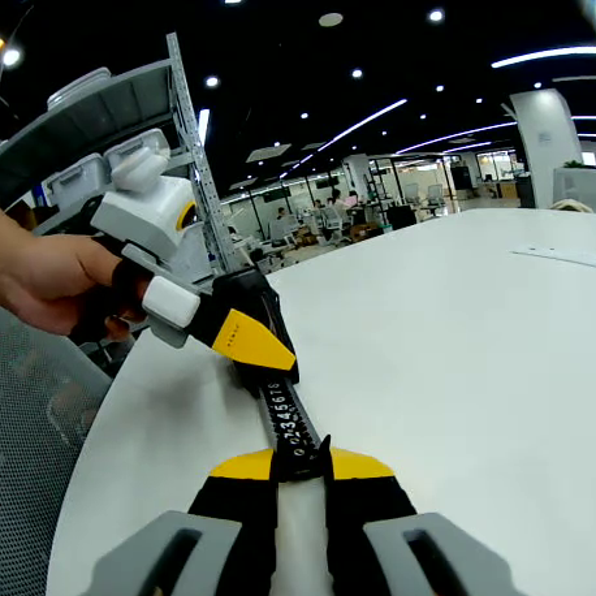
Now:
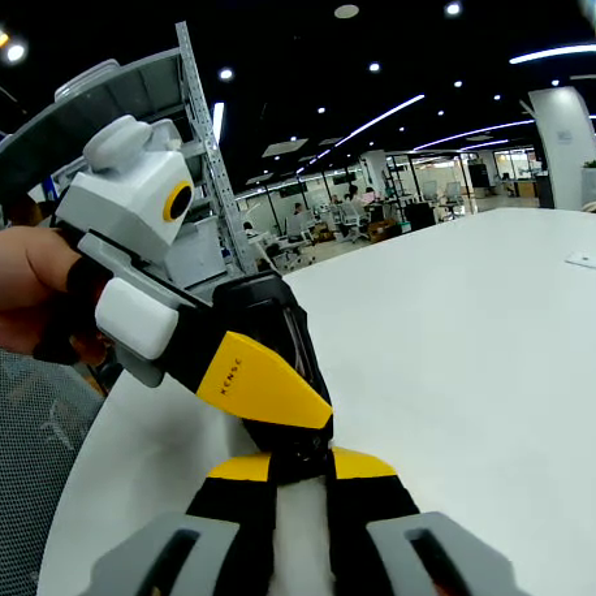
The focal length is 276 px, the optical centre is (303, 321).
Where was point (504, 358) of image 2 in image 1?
[435, 325]
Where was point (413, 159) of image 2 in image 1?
[395, 162]
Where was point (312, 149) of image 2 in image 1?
[296, 154]
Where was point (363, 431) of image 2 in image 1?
[323, 374]
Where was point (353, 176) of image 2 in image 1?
[336, 180]
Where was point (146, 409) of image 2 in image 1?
[153, 381]
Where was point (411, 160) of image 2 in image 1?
[394, 163]
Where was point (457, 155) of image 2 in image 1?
[440, 158]
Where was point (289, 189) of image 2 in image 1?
[273, 194]
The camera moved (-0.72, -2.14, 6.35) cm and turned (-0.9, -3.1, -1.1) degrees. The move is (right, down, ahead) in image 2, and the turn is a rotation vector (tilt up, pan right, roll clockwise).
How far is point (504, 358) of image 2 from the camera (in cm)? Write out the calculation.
Match in image 1: (435, 325)
Lens distortion: too large to triangulate
Depth by eye ≈ 14.2 cm
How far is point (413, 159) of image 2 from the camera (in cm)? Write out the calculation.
Match in image 1: (395, 162)
Lens distortion: too large to triangulate
Depth by eye ≈ 473.5 cm
